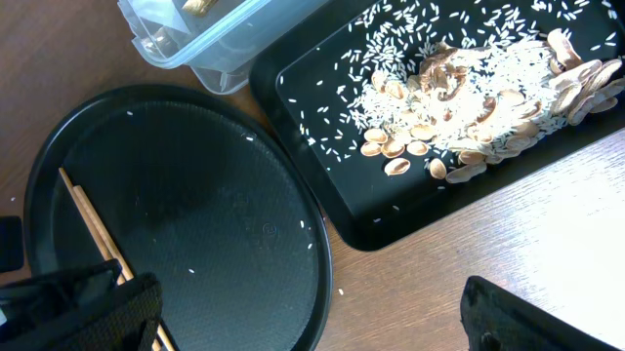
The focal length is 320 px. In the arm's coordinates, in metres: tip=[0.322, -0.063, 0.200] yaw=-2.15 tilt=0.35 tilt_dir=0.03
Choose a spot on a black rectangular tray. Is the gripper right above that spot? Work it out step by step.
Black rectangular tray: at (361, 195)
Spot straight below the gripper: (356, 182)
Offset right in the image: about 0.005 m
Offset up in the image: about -0.012 m
Image right, in the arm's axes = (cos(yaw), sin(yaw)) = (cos(-2.15), sin(-2.15)) = (-0.547, -0.837)
Image up, in the arm's axes = (-sin(yaw), cos(yaw)) = (0.837, -0.547)
Move = offset right * image right + offset up * image up = 0.005 * (-0.547, -0.837) + (-0.012) * (0.837, -0.547) = (-0.013, 0.002) m
New position = tip + move = (0.322, -0.063) + (-0.013, 0.002) = (0.309, -0.061) m
Distance to move = sqrt((-0.013)^2 + 0.002^2) = 0.013 m
Lined up (within 0.02 m)? 0.013 < 0.02, so yes
